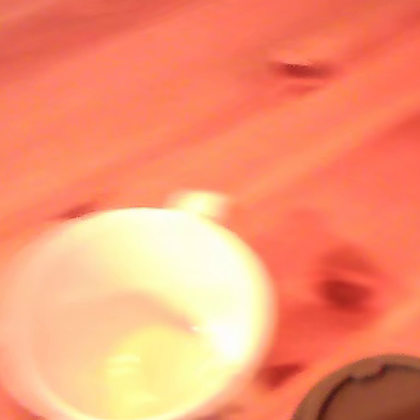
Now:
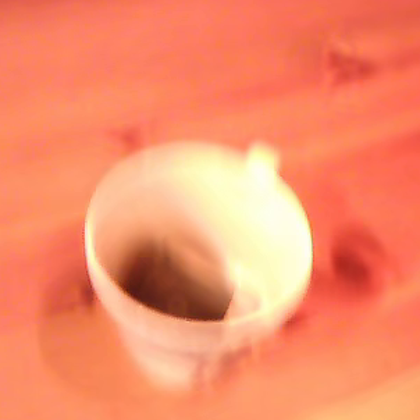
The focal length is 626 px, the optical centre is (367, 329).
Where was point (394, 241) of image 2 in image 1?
[386, 254]
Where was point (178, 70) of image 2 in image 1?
[122, 123]
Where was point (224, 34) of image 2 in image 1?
[165, 73]
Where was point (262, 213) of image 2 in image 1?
[206, 263]
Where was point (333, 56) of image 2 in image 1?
[287, 66]
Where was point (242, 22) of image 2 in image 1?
[183, 57]
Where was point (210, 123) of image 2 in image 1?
[163, 171]
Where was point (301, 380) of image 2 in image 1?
out of view
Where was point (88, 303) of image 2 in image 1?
hidden
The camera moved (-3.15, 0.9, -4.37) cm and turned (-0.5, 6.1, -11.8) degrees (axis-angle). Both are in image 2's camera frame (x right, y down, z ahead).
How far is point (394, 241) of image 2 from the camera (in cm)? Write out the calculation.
In image 1: (386, 254)
Lens distortion: small
With the camera's turn undone = (386, 254) rotated by (0.5, -6.1, 11.8) degrees = (335, 247)
Shift in x = 335 - 394 = -59 px
Pixels from centre = 335 - 367 = -32 px
Depth = (focal length * move right - pixels from centre * move ahead) / shift = (626 * (-3.15) - (-32) * (-4.37)) / (-59) = (-1971.9 - 139.84) / (-59) = -2111.74 / (-59) = 35.8 cm
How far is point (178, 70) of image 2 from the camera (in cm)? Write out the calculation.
In image 1: (122, 123)
Lens distortion: small
With the camera's turn undone = (122, 123) rotated by (0.5, -6.1, 11.8) degrees = (92, 52)
Shift in x = 92 - 178 = -86 px
Pixels from centre = 92 - 367 = -275 px
Depth = (focal length * move right - pixels from centre * move ahead) / shift = (626 * (-3.15) - (-275) * (-4.37)) / (-86) = (-1971.9 - 1201.75) / (-86) = -3173.65 / (-86) = 36.9 cm
